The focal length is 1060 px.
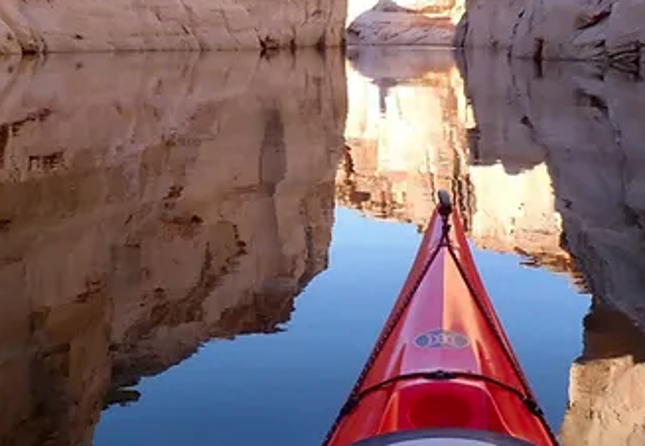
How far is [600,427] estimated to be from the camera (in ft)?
12.1

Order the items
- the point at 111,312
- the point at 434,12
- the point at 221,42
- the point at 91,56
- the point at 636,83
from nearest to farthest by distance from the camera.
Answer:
the point at 111,312 < the point at 636,83 < the point at 91,56 < the point at 221,42 < the point at 434,12

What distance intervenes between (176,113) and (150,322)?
8.12 m

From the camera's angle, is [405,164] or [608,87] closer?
[405,164]

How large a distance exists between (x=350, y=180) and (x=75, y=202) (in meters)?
3.00

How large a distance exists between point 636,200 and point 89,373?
4.70m

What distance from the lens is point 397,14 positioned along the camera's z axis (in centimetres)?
6452

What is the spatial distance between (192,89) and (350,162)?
22.5ft

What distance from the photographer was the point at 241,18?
104 feet

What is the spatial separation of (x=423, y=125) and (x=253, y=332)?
390 inches

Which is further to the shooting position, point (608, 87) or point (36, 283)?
point (608, 87)

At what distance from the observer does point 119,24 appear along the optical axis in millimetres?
25029

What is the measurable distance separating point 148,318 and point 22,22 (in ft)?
59.6

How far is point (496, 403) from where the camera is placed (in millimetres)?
2674

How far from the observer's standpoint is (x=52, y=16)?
22.9 metres

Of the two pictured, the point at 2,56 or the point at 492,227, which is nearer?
the point at 492,227

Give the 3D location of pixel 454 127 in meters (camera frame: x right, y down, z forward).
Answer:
(1.79, -1.29, 14.19)

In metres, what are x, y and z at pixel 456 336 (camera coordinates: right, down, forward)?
(0.40, 0.34, 3.14)

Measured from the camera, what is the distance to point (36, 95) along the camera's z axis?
45.5 ft

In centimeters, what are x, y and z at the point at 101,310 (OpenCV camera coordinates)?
(-104, 41, 507)

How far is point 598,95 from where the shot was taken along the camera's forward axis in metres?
16.5

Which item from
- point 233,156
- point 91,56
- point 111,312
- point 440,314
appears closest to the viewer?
point 440,314

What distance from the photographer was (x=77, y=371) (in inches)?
169
